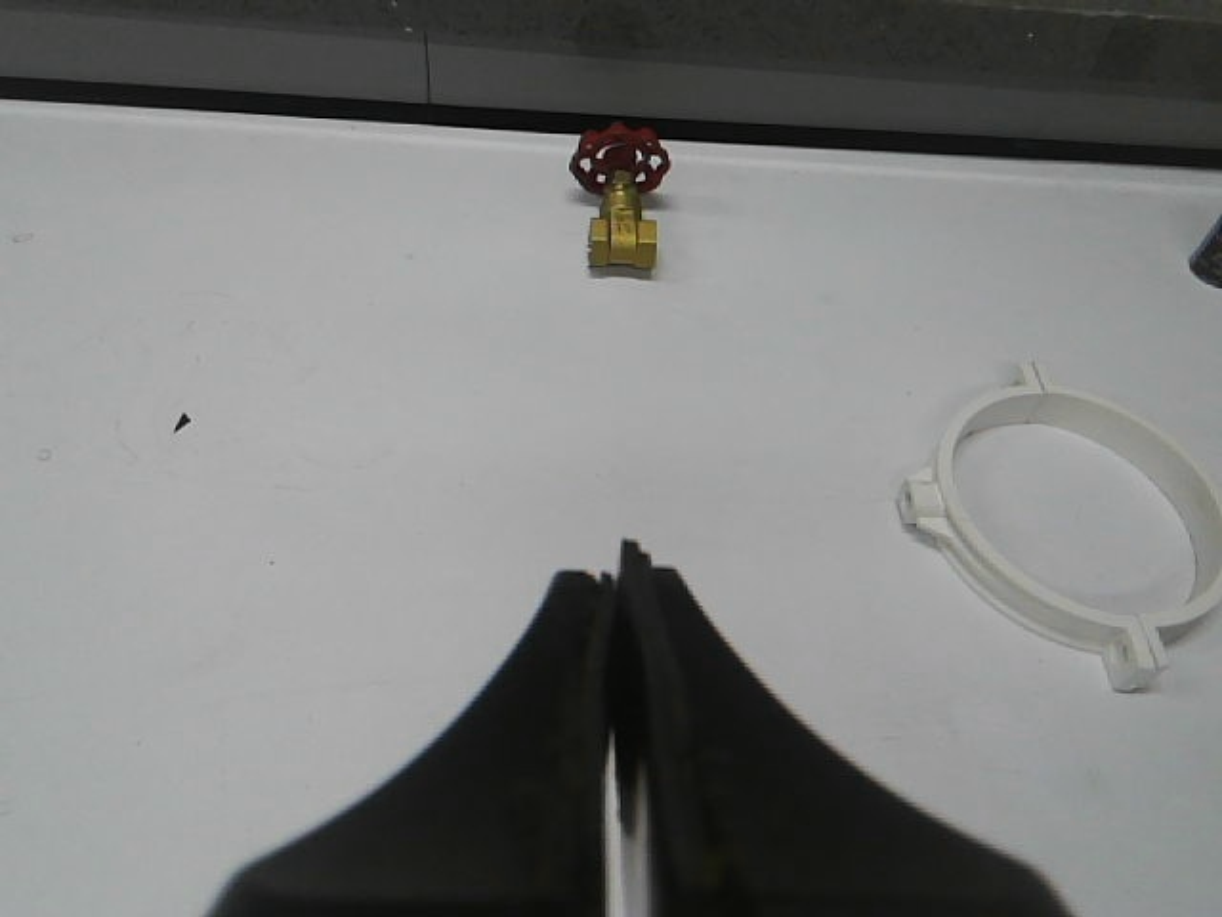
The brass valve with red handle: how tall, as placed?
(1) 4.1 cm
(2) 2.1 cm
(1)
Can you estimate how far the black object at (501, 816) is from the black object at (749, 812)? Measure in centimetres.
1.8 cm
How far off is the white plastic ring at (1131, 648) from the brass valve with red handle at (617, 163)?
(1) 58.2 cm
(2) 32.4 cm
(2)
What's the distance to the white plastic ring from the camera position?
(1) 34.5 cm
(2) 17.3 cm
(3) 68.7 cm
(1)
